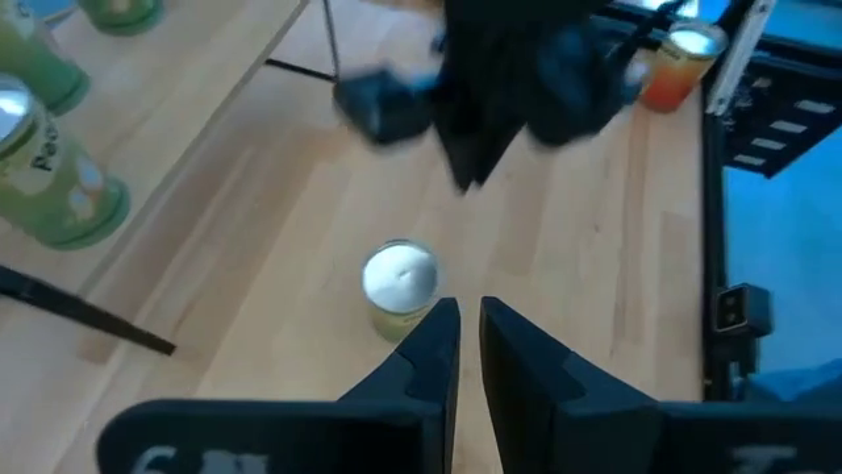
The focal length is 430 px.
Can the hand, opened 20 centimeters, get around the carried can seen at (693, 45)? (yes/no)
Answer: Yes
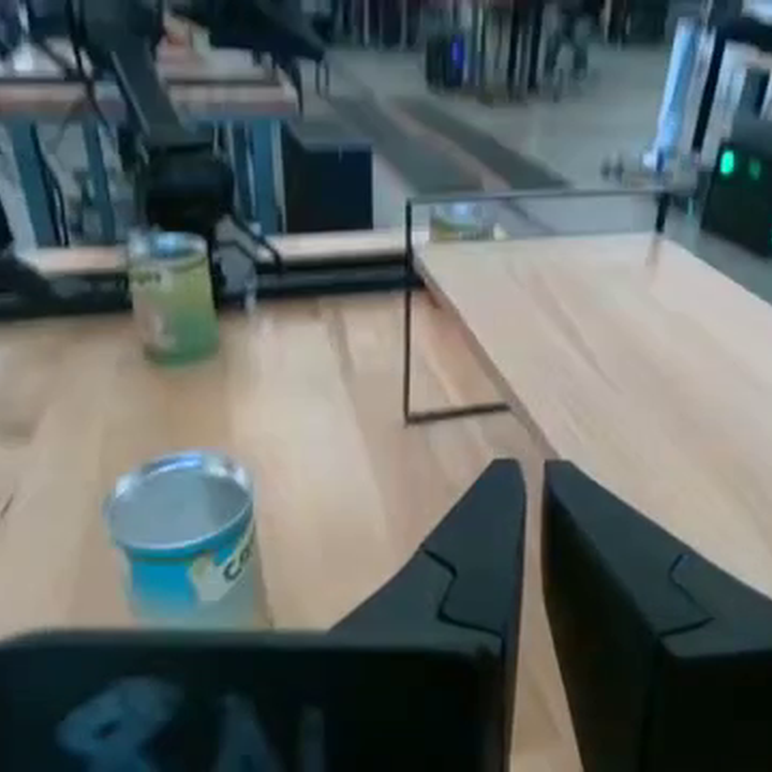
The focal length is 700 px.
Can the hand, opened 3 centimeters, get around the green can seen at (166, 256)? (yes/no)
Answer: No
